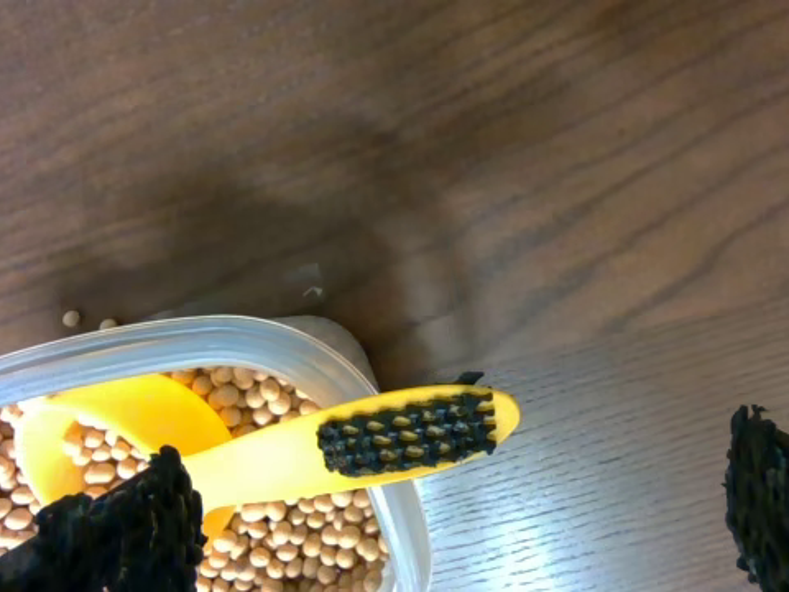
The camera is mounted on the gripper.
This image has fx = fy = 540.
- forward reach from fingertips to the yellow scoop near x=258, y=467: 0.026 meters.
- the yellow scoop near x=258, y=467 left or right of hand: Left.
